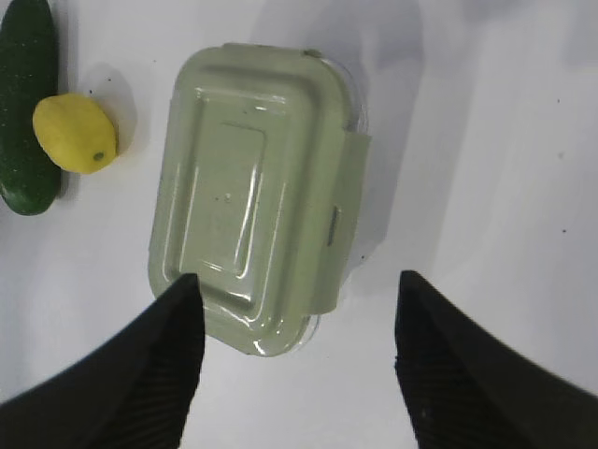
Bucketing x into two bins where bin 0 is the right half, which does the cucumber fall in, column 1 or column 0?

column 1

Would the lemon be on the right or left hand side of a person looking over the camera's shoulder?

left

